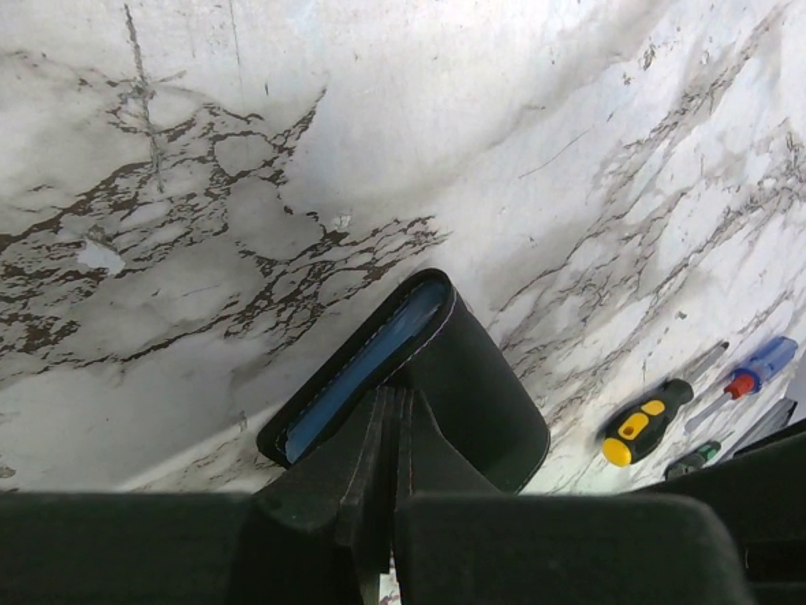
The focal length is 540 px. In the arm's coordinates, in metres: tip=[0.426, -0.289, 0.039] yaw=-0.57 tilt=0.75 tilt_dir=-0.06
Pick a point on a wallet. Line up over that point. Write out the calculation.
Wallet: pixel (422, 342)
Spot straight below the gripper: (355, 370)
Gap right in the image ≈ 0.011 m
Gap up in the image ≈ 0.015 m
Image right, in the arm's axes = (cos(yaw), sin(yaw)) = (cos(-0.57), sin(-0.57)) = (0.842, -0.540)
Image up, in the arm's axes = (-sin(yaw), cos(yaw)) = (0.540, 0.842)
Move = gap right × image right + gap up × image up = 0.011 × (0.842, -0.540) + 0.015 × (0.540, 0.842) = (0.017, 0.007) m
Target = tip + move = (0.426, -0.289) + (0.017, 0.007) = (0.443, -0.282) m
Length of the move = √(0.017² + 0.007²) = 0.018 m
Lined up to begin with (within 0.02 m)? 0.018 < 0.02, so yes
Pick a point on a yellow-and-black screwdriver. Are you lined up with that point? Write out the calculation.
Yellow-and-black screwdriver: pixel (635, 430)
Spot straight below the gripper: (355, 370)
Gap right in the image ≈ 0.173 m
Gap up in the image ≈ -0.110 m
Image right, in the arm's axes = (cos(yaw), sin(yaw)) = (cos(-0.57), sin(-0.57)) = (0.842, -0.540)
Image up, in the arm's axes = (-sin(yaw), cos(yaw)) = (0.540, 0.842)
Move = gap right × image right + gap up × image up = 0.173 × (0.842, -0.540) + (-0.110) × (0.540, 0.842) = (0.086, -0.186) m
Target = tip + move = (0.426, -0.289) + (0.086, -0.186) = (0.512, -0.475) m
Length of the move = √(0.086² + (-0.186)²) = 0.205 m
Lined up (within 0.02 m)? 0.205 ≥ 0.02, so no
